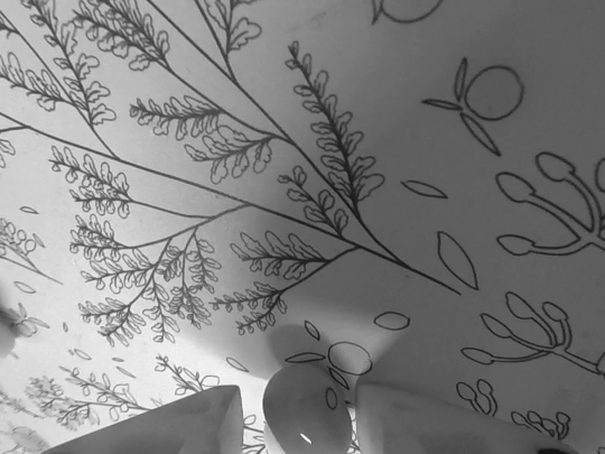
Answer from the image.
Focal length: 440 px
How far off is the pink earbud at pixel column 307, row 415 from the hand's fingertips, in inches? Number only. 0.3
